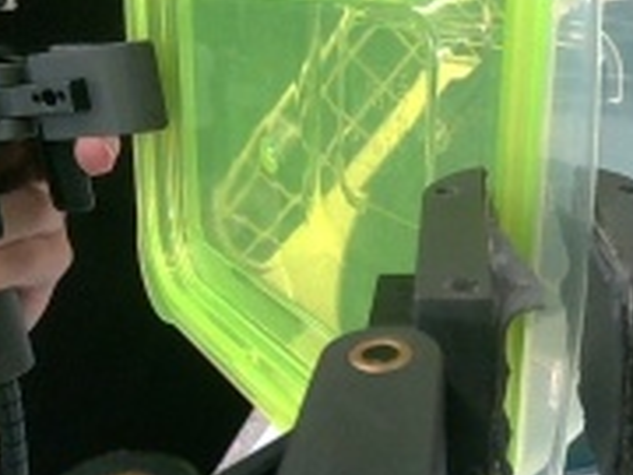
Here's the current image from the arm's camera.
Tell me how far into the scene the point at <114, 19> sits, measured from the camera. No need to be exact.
121 cm

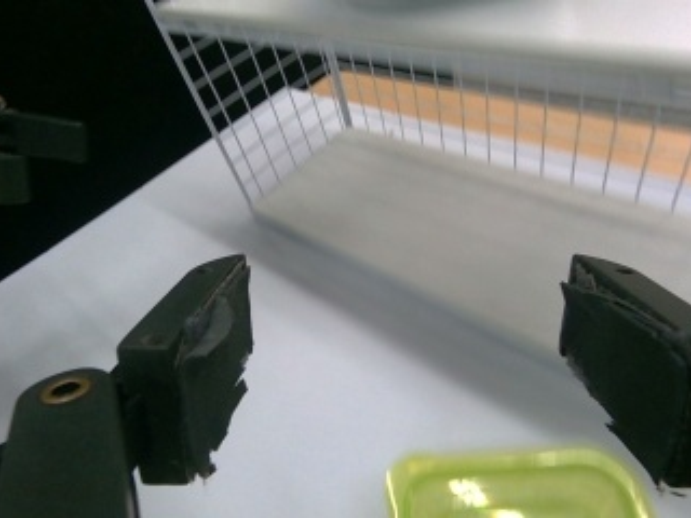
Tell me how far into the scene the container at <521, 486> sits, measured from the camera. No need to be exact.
21 cm

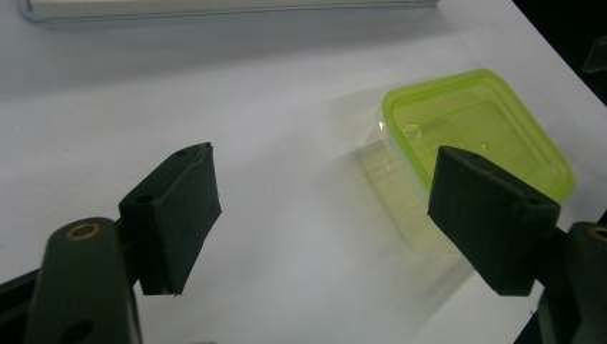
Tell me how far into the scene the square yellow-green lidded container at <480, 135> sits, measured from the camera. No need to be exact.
21 cm

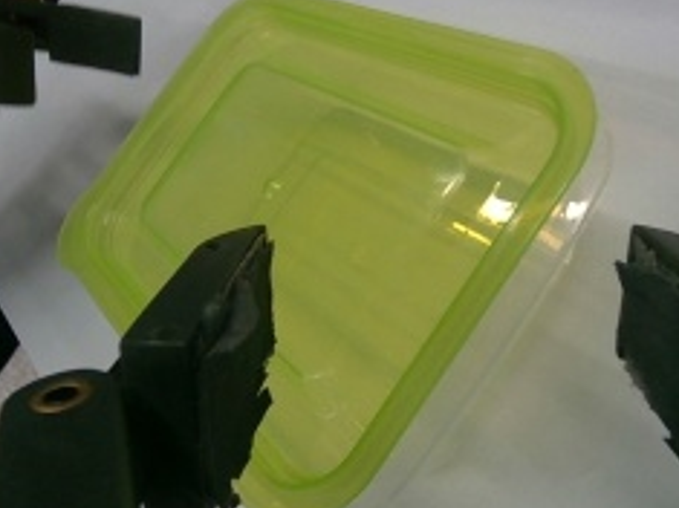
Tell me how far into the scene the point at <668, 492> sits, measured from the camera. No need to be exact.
13 cm

